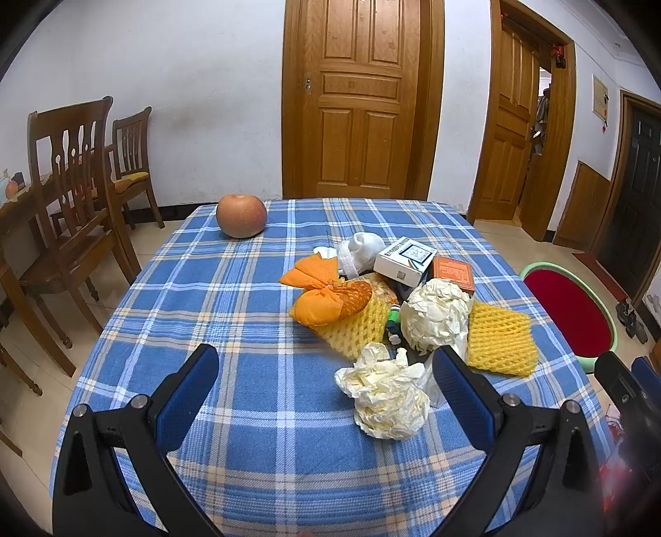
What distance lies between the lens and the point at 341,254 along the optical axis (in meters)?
0.278

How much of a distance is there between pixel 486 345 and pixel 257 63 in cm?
167.7

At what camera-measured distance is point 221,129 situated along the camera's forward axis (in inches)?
52.09

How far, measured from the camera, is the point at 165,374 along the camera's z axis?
175 mm

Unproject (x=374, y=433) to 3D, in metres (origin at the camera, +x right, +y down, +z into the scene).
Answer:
(0.029, 0.100, 0.134)

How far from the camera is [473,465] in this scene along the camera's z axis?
0.120 metres

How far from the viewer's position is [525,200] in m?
1.917

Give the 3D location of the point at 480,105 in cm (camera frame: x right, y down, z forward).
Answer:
(100.5, -110.4, 116.5)

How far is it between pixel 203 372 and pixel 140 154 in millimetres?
1920

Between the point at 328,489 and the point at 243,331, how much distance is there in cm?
15.6

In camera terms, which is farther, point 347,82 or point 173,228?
point 173,228

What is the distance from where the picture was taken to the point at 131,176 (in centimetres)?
124.5

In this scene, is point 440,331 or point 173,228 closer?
point 440,331

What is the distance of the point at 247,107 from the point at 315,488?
1682mm

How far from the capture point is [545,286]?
37.7cm

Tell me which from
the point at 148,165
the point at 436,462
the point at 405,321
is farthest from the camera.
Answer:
the point at 148,165

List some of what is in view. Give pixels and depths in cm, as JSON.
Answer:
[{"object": "apple", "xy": [242, 214], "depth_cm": 33.3}, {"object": "white box", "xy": [405, 260], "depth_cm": 24.5}, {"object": "tabletop", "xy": [231, 297], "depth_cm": 26.0}, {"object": "orange wrapper", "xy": [326, 289], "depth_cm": 19.4}]

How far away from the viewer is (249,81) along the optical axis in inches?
45.31
